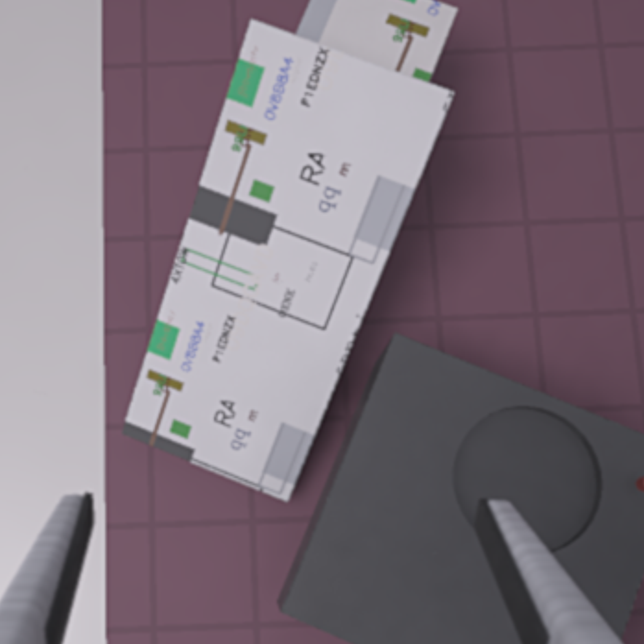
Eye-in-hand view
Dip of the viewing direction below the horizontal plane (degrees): 74
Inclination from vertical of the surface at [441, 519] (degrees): 90
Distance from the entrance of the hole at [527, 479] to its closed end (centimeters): 0.5
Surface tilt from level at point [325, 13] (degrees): 0
